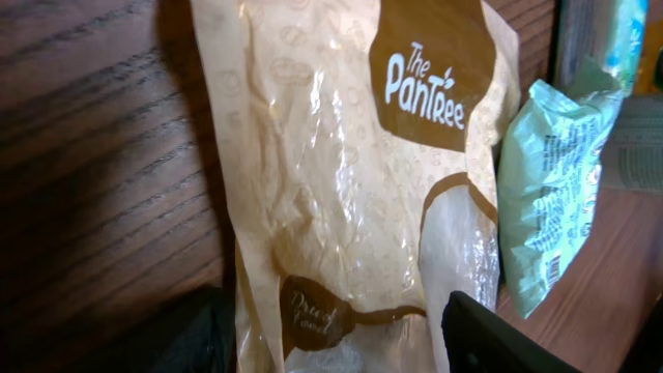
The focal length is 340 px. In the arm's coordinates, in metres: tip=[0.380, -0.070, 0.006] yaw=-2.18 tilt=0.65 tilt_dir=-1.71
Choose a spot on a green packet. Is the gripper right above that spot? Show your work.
Green packet: pixel (549, 175)
Where the gripper would land: (329, 306)
Gap right in the image ≈ 0.116 m
Gap up in the image ≈ 0.030 m
Image right, in the arm's axes = (cos(yaw), sin(yaw)) = (cos(-2.18), sin(-2.18)) = (-0.572, -0.820)
Image up, in the arm's axes = (-sin(yaw), cos(yaw)) = (0.820, -0.572)
Move = gap right · image right + gap up · image up = 0.116 · (-0.572, -0.820) + 0.030 · (0.820, -0.572) = (-0.042, -0.112) m
New position = tip + move = (0.380, -0.070) + (-0.042, -0.112) = (0.338, -0.182) m
Distance to move = √((-0.042)² + (-0.112)²) = 0.120 m
Lined up (within 0.02 m)? 0.120 ≥ 0.02, so no
